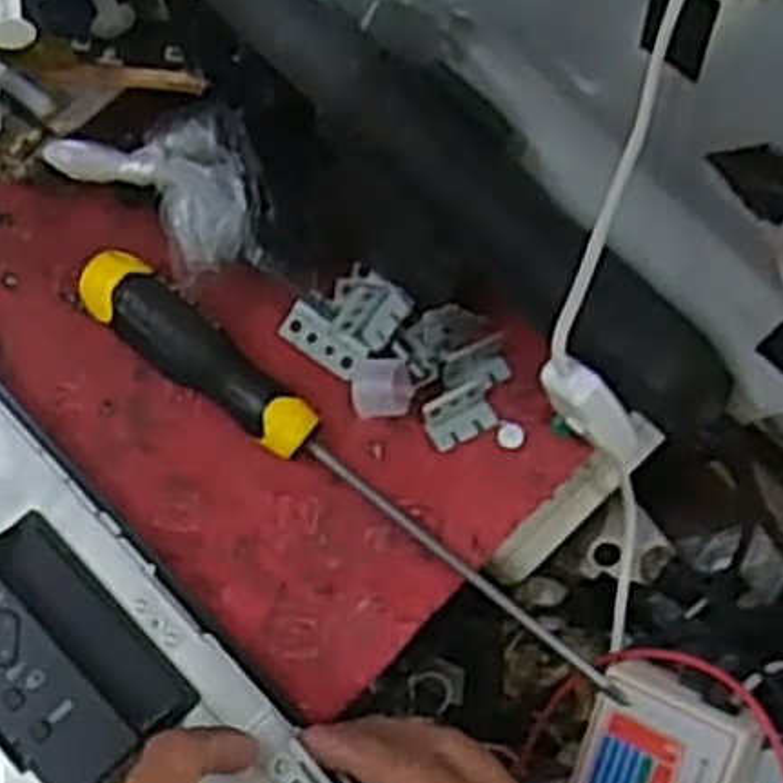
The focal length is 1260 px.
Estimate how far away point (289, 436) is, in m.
0.45
